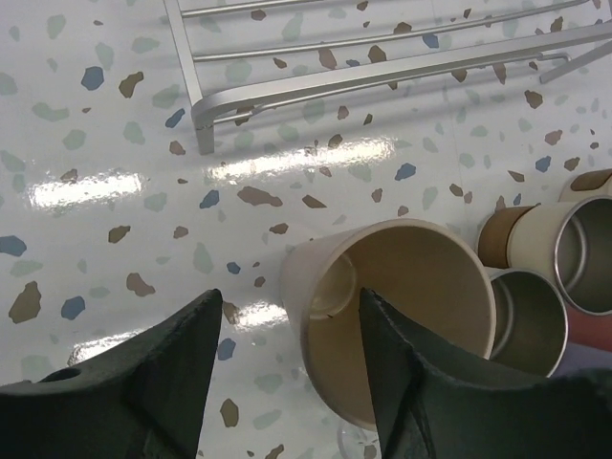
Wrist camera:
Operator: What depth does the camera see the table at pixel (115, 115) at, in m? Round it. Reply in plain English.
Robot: The table at pixel (115, 115) has a depth from the camera of 0.24 metres.
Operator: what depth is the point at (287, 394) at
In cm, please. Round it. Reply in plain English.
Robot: Measured from the camera, the point at (287, 394) is 27 centimetres away.
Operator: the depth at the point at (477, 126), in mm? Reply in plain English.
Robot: The distance from the camera to the point at (477, 126) is 305 millimetres.
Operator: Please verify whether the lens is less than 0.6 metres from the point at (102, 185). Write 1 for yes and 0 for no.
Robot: 1
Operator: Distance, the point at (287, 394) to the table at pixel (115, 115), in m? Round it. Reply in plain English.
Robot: The segment joining the point at (287, 394) and the table at pixel (115, 115) has a length of 0.22 metres.
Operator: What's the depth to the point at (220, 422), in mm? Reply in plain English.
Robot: Looking through the camera, the point at (220, 422) is about 257 millimetres away.
